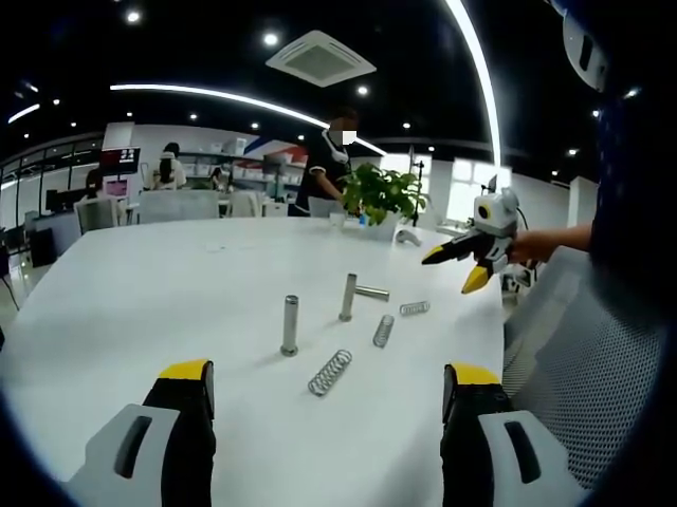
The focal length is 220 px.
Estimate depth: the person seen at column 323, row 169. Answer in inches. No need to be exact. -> 58 inches.
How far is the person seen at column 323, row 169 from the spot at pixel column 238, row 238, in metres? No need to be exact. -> 1.03 metres.
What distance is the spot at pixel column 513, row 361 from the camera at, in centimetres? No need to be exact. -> 20 centimetres.
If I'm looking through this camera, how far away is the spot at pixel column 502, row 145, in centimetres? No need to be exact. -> 299 centimetres.
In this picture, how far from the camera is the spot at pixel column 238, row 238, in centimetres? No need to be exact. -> 65 centimetres.
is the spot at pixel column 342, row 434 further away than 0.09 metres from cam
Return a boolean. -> True
